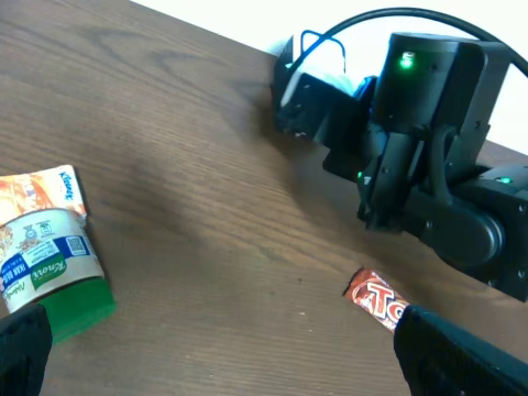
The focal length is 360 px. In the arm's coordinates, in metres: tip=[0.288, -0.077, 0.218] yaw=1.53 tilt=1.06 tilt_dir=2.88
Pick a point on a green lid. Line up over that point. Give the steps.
Green lid: at (79, 306)
Spot straight below the gripper: (105, 386)
Error right in the image ≈ -0.033 m
Error up in the image ≈ 0.043 m
Image right, in the arm's axes = (cos(yaw), sin(yaw)) = (cos(1.53), sin(1.53)) = (0.041, 0.999)
Image up, in the arm's axes = (-sin(yaw), cos(yaw)) = (-0.999, 0.041)
Move = error right * image right + error up * image up = -0.033 * (0.041, 0.999) + 0.043 * (-0.999, 0.041) = (-0.044, -0.031) m
Target = tip + move = (0.288, -0.077) + (-0.044, -0.031) = (0.244, -0.108) m
Length of the move = sqrt((-0.044)^2 + (-0.031)^2) = 0.054 m
Lined up already (within 0.02 m)? 0.054 >= 0.02, so no
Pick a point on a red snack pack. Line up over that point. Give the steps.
Red snack pack: at (370, 292)
Spot straight below the gripper: (105, 386)
Error right in the image ≈ 0.264 m
Error up in the image ≈ 0.102 m
Image right, in the arm's axes = (cos(yaw), sin(yaw)) = (cos(1.53), sin(1.53)) = (0.041, 0.999)
Image up, in the arm's axes = (-sin(yaw), cos(yaw)) = (-0.999, 0.041)
Move = error right * image right + error up * image up = 0.264 * (0.041, 0.999) + 0.102 * (-0.999, 0.041) = (-0.091, 0.268) m
Target = tip + move = (0.288, -0.077) + (-0.091, 0.268) = (0.197, 0.191) m
Length of the move = sqrt((-0.091)^2 + 0.268^2) = 0.283 m
Lined up already (within 0.02 m)? 0.283 >= 0.02, so no
